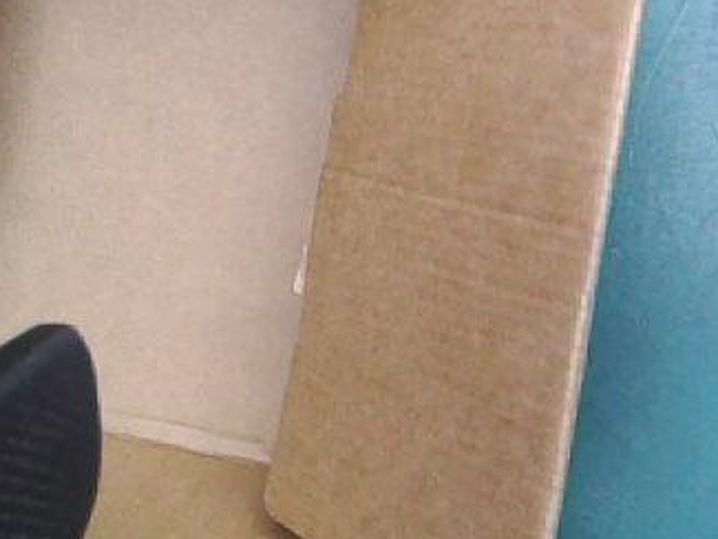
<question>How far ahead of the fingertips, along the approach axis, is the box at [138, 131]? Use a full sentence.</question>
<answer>Counting only the direction the gripper points, the box at [138, 131] is ahead of the jaw tips by 23.0 cm.</answer>
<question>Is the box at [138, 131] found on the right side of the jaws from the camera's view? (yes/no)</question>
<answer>no</answer>
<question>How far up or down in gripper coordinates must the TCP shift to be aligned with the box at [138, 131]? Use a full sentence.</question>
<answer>The up/down move of the end effector in its own frame that lines it up with the box at [138, 131] is 5.6 cm down.</answer>
